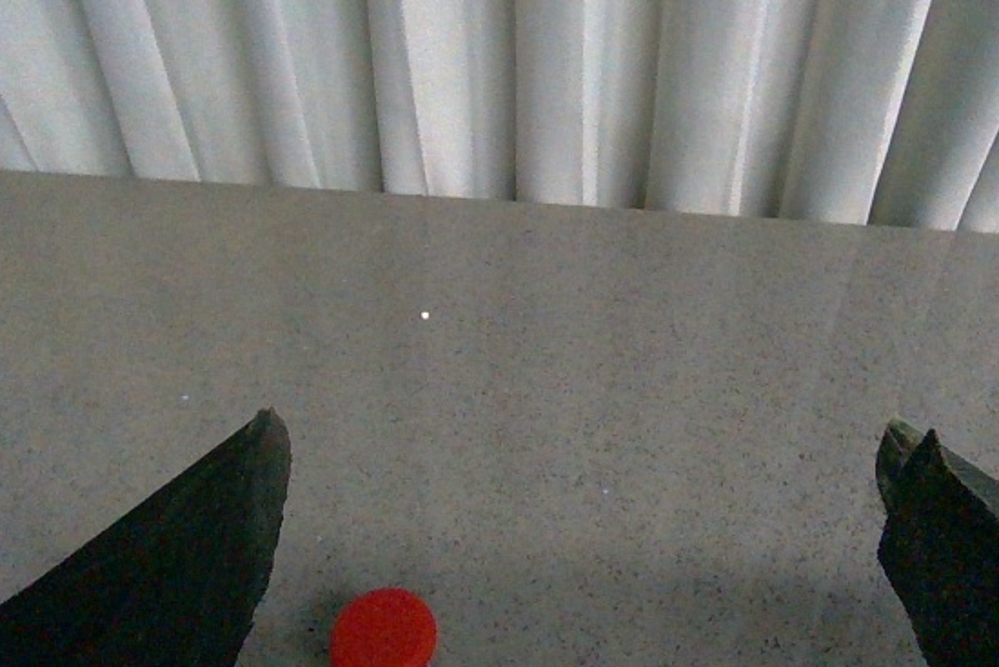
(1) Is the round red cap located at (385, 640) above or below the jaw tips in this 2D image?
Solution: below
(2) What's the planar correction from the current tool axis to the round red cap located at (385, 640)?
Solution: left 5.3 centimetres and down 16.4 centimetres
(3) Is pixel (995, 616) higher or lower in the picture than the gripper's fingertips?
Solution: lower
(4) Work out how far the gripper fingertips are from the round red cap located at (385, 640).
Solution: 19.0 centimetres
